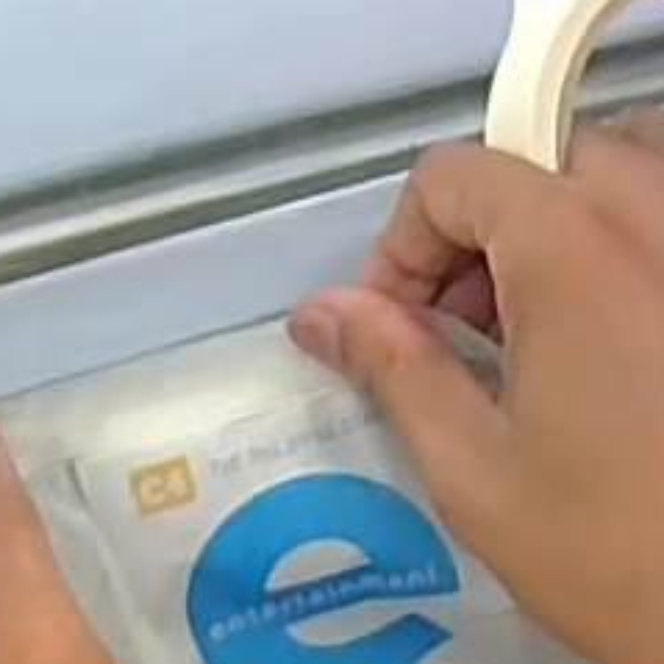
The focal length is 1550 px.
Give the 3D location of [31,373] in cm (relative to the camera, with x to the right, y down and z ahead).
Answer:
(-6.7, 0.9, 34.9)

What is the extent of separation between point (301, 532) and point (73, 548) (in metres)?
0.052

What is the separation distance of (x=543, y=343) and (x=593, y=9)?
8.3 cm

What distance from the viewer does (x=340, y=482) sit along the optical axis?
1.183 ft

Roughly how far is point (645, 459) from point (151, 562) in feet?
0.418

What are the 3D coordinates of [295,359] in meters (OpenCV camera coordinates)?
(-0.008, 0.006, 0.361)

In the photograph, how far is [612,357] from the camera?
0.283 meters

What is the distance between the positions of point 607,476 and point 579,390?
1.6 cm

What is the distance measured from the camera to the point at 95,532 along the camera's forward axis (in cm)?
35.7

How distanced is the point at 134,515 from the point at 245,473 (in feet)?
0.087

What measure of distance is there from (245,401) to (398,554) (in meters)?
0.050

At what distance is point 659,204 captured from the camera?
29.8cm

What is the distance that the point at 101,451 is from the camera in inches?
13.87

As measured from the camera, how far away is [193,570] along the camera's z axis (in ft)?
1.177

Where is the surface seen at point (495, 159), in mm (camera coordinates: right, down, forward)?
(34, -36, 318)

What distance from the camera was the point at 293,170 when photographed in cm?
40.9

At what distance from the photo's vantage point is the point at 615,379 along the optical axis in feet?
0.925

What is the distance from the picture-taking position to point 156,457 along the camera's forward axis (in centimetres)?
35.5
